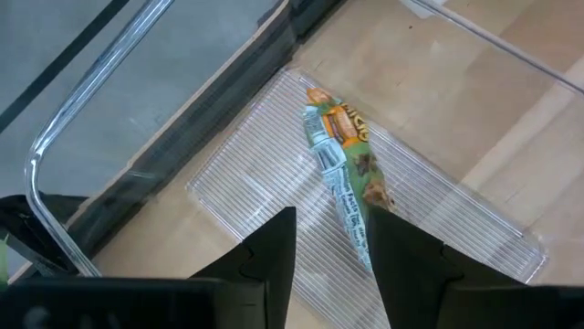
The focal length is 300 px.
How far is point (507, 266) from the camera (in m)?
0.175
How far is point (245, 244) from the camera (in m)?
0.074
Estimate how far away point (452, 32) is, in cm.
20.2
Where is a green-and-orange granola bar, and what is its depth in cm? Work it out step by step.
Pixel: (342, 174)
Endpoints: (328, 184), (378, 162)
Size in pixels = sqrt((378 - 328)^2 + (184 - 162)^2) = 55 px
Real size ≈ 3.4 cm
Distance = focal length * real size / size in pixels = 300 * 3.4 / 55 = 18.5 cm
